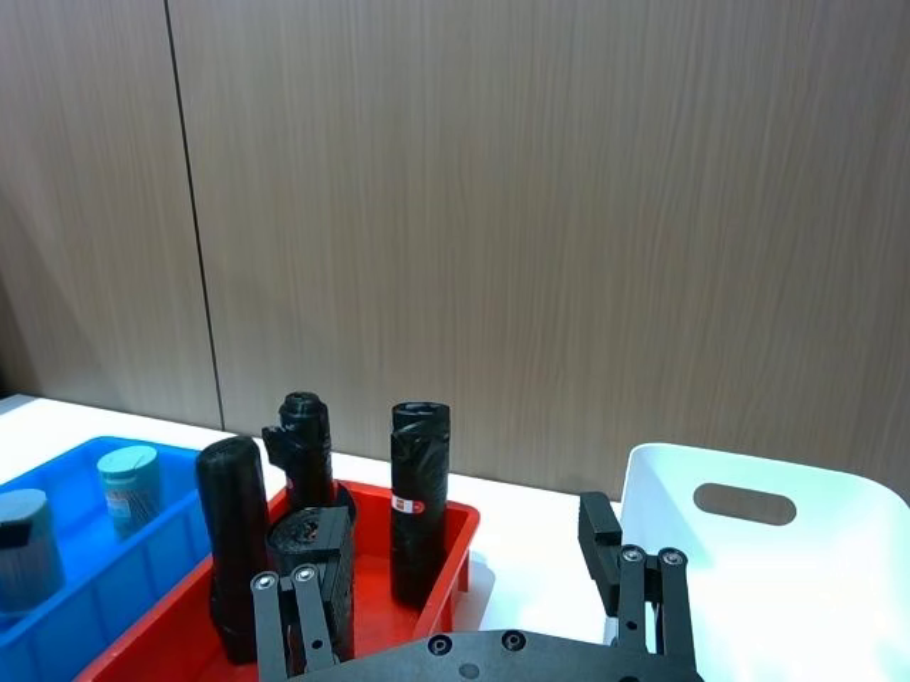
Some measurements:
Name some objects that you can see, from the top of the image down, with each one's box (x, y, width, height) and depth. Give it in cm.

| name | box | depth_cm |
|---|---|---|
| black wrapped cylinder | [262, 392, 74, 118] | 44.6 |
| black wrapped cylinder | [391, 402, 60, 206] | 42.0 |
| blue plastic bin | [0, 436, 210, 246] | 40.6 |
| black wrapped cylinder | [195, 436, 72, 228] | 35.7 |
| white plastic bin | [621, 443, 289, 239] | 45.7 |
| small cylindrical container | [97, 446, 64, 92] | 49.5 |
| red plastic bin | [78, 483, 401, 199] | 36.9 |

